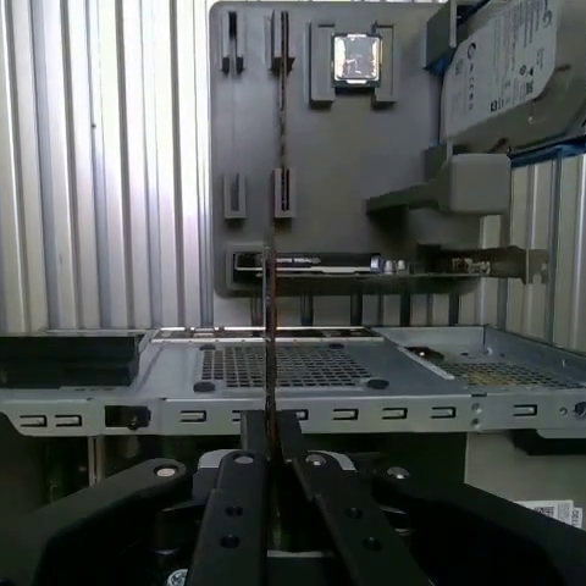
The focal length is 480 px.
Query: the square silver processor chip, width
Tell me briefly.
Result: It measures about 1.3 inches.
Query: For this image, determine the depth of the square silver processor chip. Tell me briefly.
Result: 13.3 inches or so.
